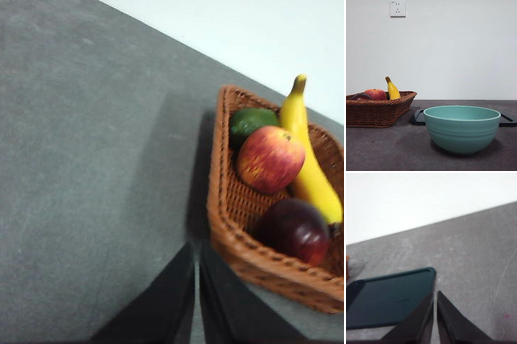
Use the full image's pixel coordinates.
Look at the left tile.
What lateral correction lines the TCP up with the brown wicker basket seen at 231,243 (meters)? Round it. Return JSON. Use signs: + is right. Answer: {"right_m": 0.02}
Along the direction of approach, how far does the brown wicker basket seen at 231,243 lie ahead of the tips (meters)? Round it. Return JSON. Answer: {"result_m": 0.09}
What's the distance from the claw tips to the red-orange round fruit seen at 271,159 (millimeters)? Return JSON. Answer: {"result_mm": 235}
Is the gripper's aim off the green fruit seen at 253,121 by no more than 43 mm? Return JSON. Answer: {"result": false}
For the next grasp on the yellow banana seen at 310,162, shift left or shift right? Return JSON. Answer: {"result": "right"}
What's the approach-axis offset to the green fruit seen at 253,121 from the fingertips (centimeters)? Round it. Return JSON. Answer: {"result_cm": 29}
